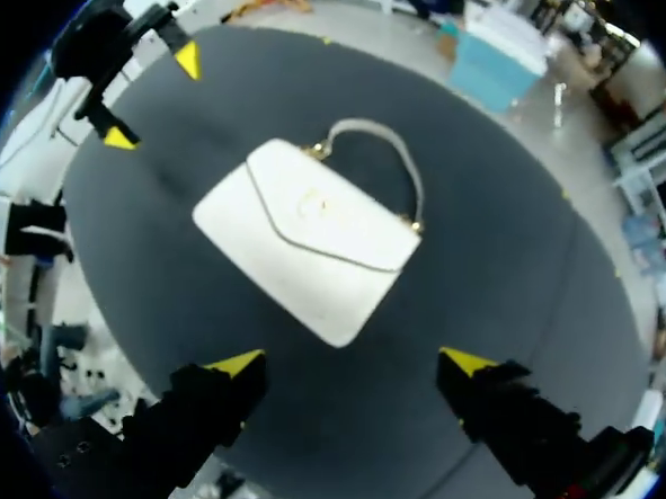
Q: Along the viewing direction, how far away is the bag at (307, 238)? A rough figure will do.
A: Somewhere near 21 centimetres.
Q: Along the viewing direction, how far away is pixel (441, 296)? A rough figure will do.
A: Somewhere near 25 centimetres.
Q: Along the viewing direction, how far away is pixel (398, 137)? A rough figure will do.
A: Somewhere near 30 centimetres.
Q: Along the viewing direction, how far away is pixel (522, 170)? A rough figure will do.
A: Somewhere near 29 centimetres.
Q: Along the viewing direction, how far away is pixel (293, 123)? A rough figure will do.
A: Somewhere near 31 centimetres.
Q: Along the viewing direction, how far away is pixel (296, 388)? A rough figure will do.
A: Somewhere near 23 centimetres.
